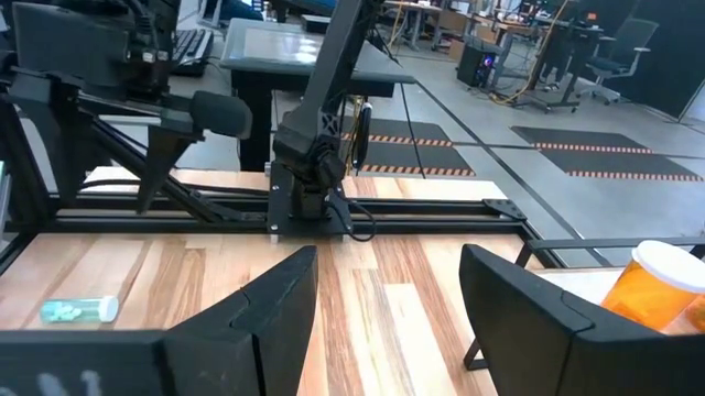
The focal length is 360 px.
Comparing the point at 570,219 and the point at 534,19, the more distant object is the point at 534,19.
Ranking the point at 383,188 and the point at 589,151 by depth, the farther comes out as the point at 589,151.
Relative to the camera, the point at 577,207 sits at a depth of 8.0 feet.
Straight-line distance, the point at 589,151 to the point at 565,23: 5.0 feet.
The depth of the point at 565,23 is 12.4 feet.
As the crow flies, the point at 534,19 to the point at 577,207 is 8.9 feet.
